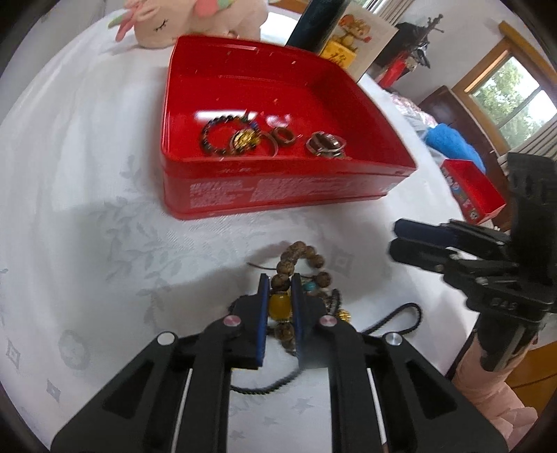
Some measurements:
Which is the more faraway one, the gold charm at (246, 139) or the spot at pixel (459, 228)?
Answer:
The gold charm at (246, 139)
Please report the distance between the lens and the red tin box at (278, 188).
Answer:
15.0 centimetres
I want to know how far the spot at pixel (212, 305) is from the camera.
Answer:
13.6 centimetres
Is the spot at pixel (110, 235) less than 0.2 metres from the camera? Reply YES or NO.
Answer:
YES
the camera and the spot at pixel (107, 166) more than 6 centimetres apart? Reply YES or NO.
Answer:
YES
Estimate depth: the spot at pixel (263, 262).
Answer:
16.2 centimetres
